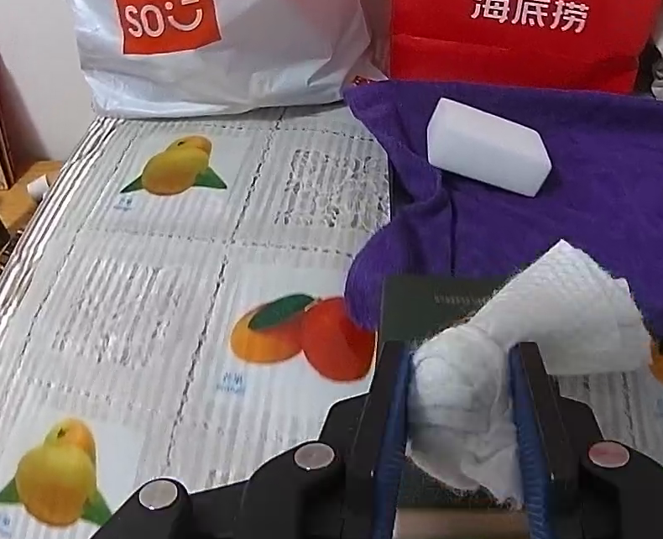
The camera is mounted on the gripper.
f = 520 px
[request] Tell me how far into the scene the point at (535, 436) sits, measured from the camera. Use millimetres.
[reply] roughly 83 millimetres
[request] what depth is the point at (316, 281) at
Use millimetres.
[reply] roughly 314 millimetres
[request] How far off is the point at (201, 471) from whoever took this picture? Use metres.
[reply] roughly 0.247 metres
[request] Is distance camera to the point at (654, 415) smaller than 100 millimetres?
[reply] no
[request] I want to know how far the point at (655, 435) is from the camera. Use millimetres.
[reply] roughly 236 millimetres
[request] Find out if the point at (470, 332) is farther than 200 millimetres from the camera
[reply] no
